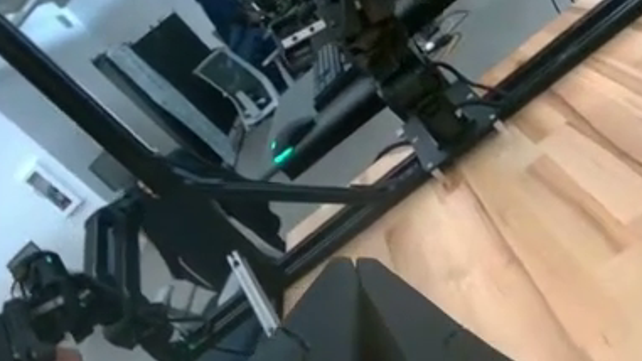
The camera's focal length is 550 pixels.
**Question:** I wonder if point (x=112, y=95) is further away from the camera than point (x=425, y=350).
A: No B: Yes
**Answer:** B

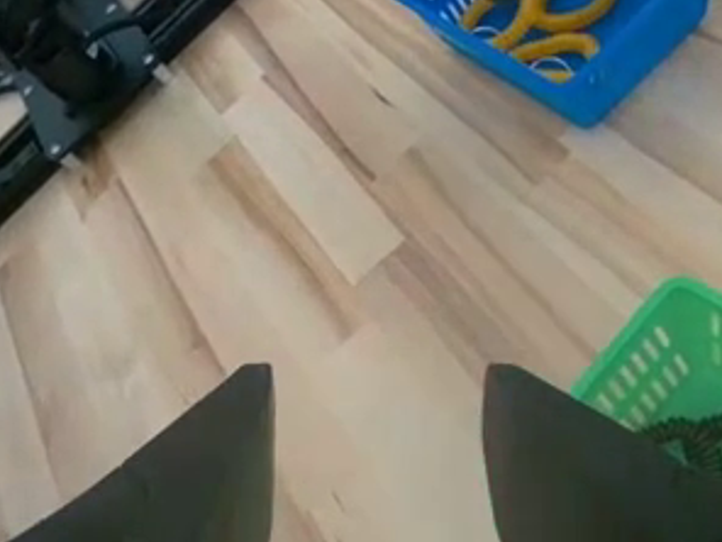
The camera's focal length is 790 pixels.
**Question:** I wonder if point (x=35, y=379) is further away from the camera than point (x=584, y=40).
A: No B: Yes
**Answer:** B

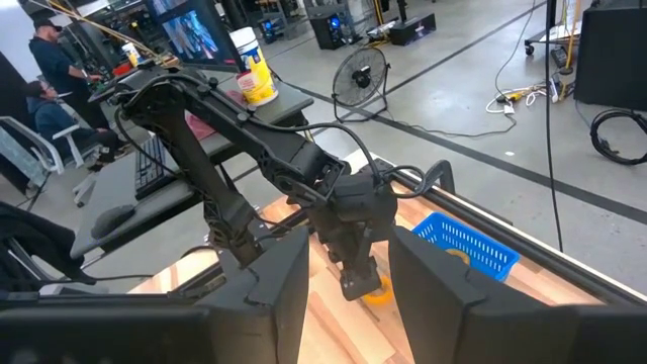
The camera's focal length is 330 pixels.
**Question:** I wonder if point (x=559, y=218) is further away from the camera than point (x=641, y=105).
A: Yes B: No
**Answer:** B

